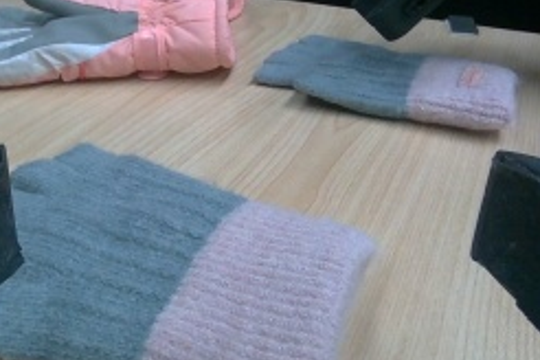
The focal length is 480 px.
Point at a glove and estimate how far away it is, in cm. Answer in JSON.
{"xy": [451, 91], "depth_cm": 27.5}
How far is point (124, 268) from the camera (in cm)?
16.8
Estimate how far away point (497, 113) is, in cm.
25.5
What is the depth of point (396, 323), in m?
0.160
